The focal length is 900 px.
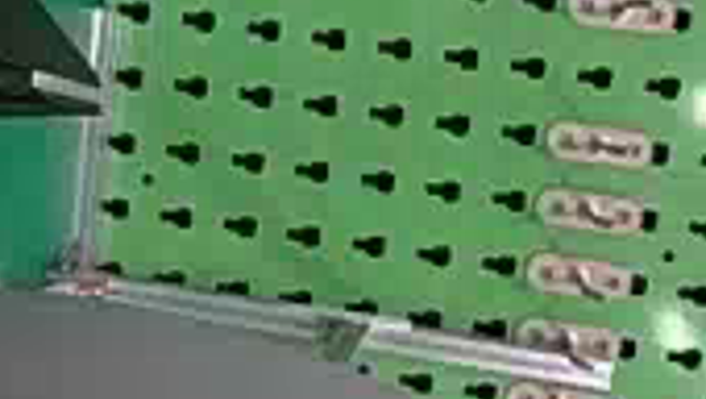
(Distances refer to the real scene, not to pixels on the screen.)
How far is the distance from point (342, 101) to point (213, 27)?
0.418ft

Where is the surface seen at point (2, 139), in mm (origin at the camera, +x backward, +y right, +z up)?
(-595, -219, 38)

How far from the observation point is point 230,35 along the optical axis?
685 mm

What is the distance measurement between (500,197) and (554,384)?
0.485ft

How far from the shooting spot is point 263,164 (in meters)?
0.713

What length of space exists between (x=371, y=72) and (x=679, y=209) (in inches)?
9.88

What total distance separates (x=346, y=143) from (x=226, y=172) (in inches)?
3.70

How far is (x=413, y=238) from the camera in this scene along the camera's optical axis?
67.6 centimetres

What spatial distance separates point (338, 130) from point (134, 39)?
168mm

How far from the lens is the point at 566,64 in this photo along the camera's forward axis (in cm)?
65.0

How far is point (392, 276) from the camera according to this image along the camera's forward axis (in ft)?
2.230

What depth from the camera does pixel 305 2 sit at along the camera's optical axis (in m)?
0.675

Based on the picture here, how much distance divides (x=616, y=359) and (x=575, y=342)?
3.4 centimetres

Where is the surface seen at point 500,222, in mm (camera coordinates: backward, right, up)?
(-665, 112, -17)

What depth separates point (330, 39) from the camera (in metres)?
0.702

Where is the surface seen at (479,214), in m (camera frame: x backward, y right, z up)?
(-0.667, 0.097, -0.011)

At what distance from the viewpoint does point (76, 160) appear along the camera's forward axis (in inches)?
27.31

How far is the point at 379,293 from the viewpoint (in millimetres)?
682
